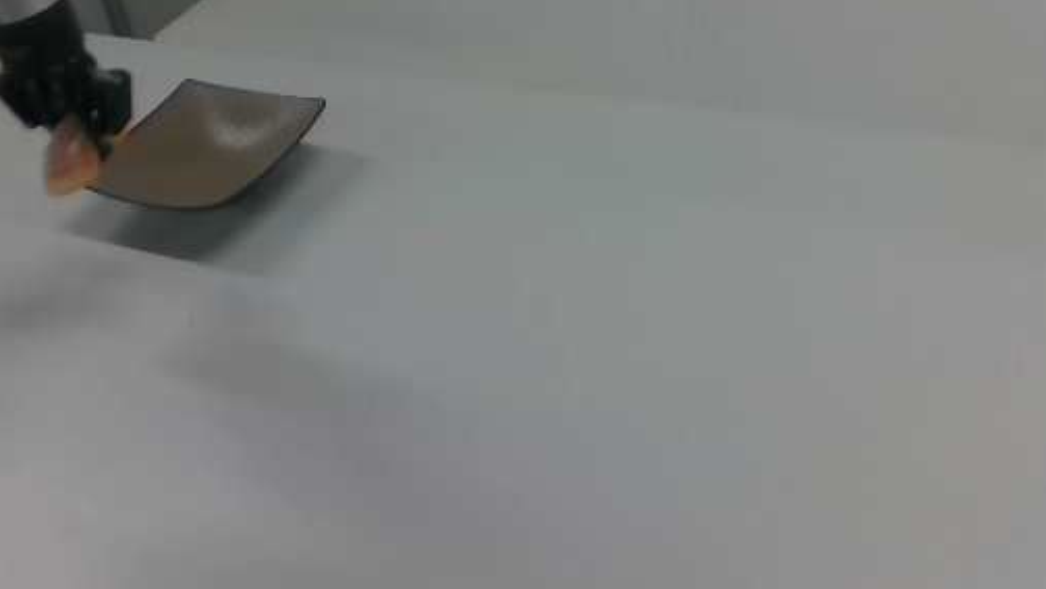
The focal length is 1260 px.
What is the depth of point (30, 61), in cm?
105.4
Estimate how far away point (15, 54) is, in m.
1.051
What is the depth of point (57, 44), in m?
1.057
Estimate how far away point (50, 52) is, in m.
1.057
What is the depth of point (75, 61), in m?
1.079
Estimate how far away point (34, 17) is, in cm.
105.2
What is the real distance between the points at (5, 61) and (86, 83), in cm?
7.0
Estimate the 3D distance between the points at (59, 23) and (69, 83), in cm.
6.4
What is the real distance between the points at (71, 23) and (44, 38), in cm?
3.1
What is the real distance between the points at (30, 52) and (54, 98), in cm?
7.5
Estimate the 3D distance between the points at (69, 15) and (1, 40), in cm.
6.0
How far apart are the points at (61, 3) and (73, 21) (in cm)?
2.2
